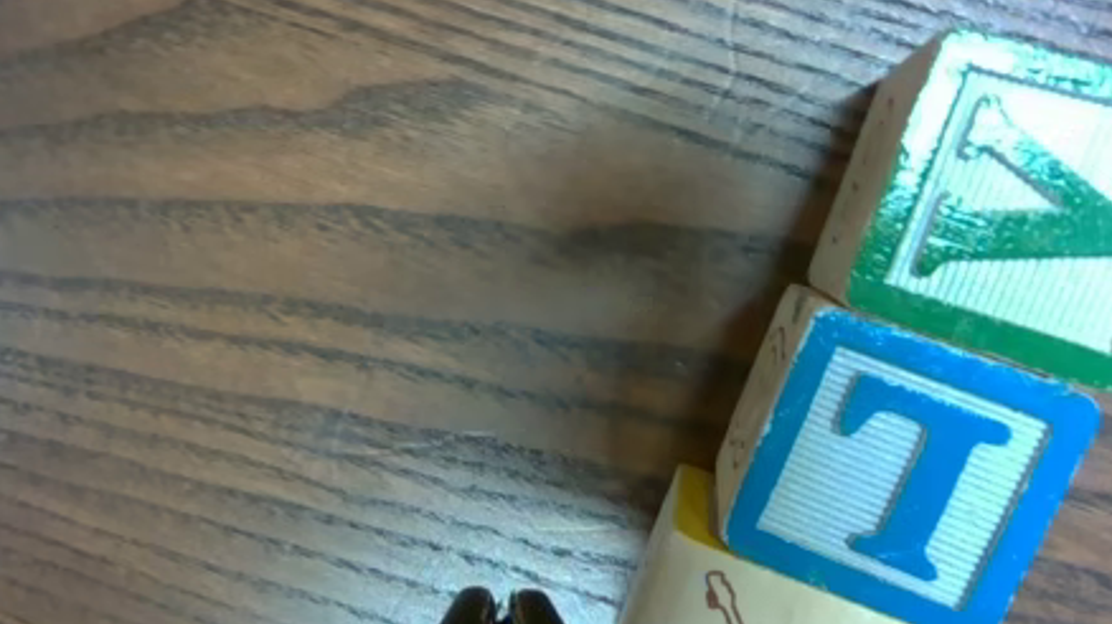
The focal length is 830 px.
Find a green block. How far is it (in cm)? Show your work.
Location: (1044, 163)
Edges: (981, 351), (1084, 59)
Size in the image = √((1084 - 981)² + (351 - 59)²) = 310 px
Real size ≈ 2.9 cm
Distance = focal length × real size / size in the image = 830 × 2.9 / 310 = 7.8 cm
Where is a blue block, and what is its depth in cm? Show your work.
Location: (902, 468)
Edges: (846, 598), (946, 348)
Size in the image = √((946 - 846)² + (598 - 348)²) = 269 px
Real size ≈ 2.9 cm
Distance = focal length × real size / size in the image = 830 × 2.9 / 269 = 8.9 cm
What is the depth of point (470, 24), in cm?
12.2
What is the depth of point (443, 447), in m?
0.13
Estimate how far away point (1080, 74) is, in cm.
7.8
